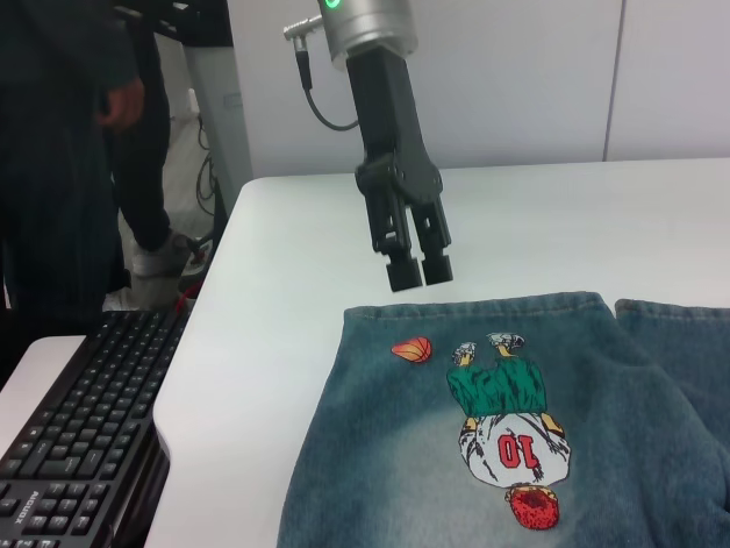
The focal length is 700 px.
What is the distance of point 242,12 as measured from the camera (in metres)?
0.68

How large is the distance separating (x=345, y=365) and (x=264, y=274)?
0.16 meters

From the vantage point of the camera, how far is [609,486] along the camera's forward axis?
0.35 meters

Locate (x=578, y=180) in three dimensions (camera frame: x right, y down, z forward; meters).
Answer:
(0.211, -0.092, 0.698)

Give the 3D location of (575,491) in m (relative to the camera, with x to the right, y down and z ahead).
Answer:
(0.104, 0.108, 0.350)

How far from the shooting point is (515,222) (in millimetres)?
624

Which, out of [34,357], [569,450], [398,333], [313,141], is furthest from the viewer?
[313,141]

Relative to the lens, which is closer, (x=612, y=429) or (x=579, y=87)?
(x=612, y=429)

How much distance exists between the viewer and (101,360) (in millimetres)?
556

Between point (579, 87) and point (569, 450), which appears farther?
point (579, 87)

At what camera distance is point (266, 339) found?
0.49m

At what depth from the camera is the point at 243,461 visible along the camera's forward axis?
15.38 inches

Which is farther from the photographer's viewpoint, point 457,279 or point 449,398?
point 457,279

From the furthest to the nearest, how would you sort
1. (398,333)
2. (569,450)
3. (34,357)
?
(34,357), (398,333), (569,450)

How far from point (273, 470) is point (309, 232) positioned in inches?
11.42

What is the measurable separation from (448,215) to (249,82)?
0.25m

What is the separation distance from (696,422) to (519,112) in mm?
442

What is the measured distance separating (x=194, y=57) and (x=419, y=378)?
3.386 feet

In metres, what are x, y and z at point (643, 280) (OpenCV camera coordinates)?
(0.208, 0.005, 0.529)

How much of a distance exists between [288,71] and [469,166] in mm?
214

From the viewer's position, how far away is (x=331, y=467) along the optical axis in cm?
36.8

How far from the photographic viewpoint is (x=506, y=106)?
2.374 feet

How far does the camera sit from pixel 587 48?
2.273ft
